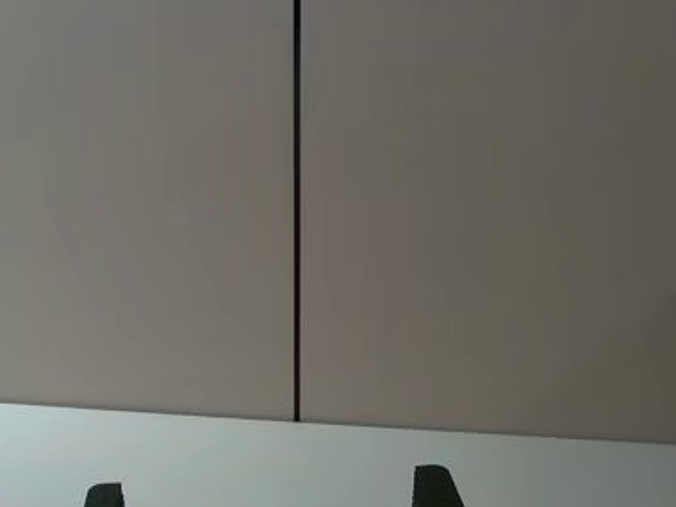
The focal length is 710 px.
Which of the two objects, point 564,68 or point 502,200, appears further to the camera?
point 502,200

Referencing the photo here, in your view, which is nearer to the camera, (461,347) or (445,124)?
(445,124)

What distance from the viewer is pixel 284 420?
533mm

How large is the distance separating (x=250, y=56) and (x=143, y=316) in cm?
20.2

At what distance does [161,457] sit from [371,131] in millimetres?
267

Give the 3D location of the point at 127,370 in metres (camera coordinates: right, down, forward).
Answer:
(-0.161, 0.090, 0.522)

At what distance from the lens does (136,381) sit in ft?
1.726

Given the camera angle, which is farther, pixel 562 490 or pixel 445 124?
pixel 562 490

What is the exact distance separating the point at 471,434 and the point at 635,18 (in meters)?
0.293

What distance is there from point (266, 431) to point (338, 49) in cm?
27.5

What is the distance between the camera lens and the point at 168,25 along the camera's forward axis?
1.393 feet

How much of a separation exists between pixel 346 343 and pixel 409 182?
12.5 centimetres

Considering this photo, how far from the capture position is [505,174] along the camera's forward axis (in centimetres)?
45.2

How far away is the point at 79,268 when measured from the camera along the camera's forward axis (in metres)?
0.489

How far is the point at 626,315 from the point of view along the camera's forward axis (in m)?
0.485

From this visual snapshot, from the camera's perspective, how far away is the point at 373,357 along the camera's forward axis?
51.0cm

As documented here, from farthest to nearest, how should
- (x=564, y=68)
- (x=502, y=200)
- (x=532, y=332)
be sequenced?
(x=532, y=332)
(x=502, y=200)
(x=564, y=68)

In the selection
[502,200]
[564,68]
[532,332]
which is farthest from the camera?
[532,332]

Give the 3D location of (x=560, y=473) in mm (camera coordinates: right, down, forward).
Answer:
(151, 151, 491)

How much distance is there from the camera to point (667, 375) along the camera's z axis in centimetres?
50.1

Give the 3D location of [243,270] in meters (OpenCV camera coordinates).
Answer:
(-0.066, 0.012, 0.486)

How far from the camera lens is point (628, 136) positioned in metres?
0.439

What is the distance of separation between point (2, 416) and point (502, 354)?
1.244ft
